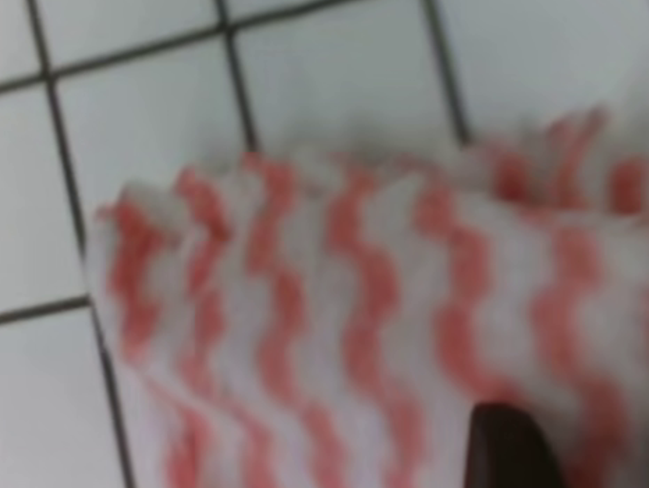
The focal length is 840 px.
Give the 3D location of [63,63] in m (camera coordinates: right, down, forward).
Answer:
(-0.054, -0.037, 0.173)

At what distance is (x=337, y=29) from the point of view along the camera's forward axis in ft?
0.543

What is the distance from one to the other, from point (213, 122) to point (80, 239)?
37 mm

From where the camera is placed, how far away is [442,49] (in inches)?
6.41

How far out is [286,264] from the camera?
0.152m

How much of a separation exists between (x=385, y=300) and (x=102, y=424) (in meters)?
0.067

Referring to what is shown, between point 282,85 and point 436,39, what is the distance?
0.031 meters

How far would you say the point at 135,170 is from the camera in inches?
6.71

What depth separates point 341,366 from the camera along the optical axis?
143mm

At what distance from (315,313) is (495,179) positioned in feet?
0.136

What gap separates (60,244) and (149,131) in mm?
30

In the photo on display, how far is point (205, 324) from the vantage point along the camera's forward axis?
0.154 metres

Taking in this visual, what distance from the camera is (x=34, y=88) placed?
174mm

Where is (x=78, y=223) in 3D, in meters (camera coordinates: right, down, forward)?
(-0.051, -0.004, 0.172)

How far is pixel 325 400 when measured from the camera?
0.144m

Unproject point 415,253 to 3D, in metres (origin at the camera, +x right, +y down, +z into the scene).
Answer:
(0.015, 0.002, 0.145)

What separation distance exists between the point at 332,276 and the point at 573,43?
6.2 cm

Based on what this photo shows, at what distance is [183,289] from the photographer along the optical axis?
15.8 centimetres
